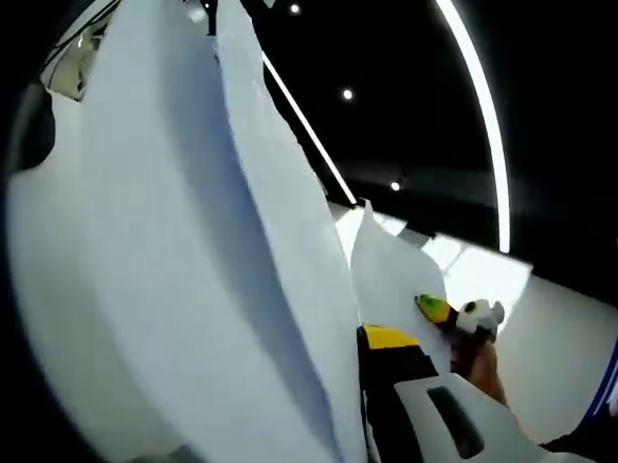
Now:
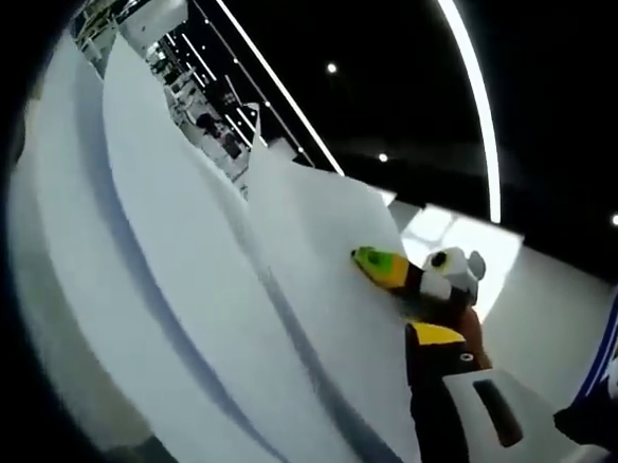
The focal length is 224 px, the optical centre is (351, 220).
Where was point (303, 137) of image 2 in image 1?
[318, 164]
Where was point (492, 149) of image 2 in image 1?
[502, 179]
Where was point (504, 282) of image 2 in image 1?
[512, 311]
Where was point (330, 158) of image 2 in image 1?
[343, 184]
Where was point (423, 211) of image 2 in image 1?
[433, 241]
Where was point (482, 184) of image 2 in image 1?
[491, 214]
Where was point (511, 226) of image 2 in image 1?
[520, 256]
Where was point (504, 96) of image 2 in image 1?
[514, 125]
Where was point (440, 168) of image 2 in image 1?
[451, 197]
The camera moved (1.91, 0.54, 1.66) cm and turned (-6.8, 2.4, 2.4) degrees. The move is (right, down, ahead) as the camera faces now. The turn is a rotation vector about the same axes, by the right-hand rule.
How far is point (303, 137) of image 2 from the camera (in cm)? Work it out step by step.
Match in image 1: (318, 164)
Lens distortion: small
Corrected for the turn = (318, 164) rotated by (6.8, -2.4, -2.4) degrees = (304, 136)
Disparity in x = 304 − 303 = 1 px, too small to triangulate
Depth by eye ≈ 520.7 cm
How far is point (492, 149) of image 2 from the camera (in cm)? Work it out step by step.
Match in image 1: (502, 179)
Lens distortion: too large to triangulate
Depth by eye ≈ 168.9 cm
